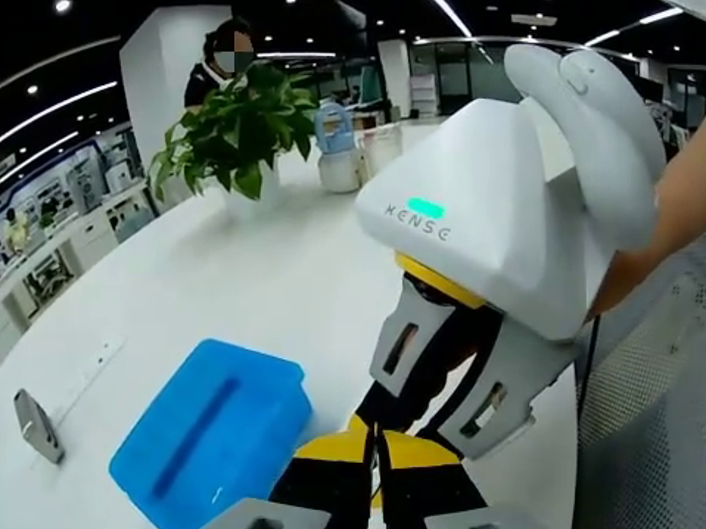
How far off is the blue container seen at (208, 435) from whoever took this picture in cm? 23.5
How far off is the potted plant seen at (238, 134) from whoever took this picture in cm? 47.8
How far off is the surface at (605, 379) from whoever took this picture in cm? 19.4
How far off is the surface at (198, 366) from whoever took this picture in cm? 25.9
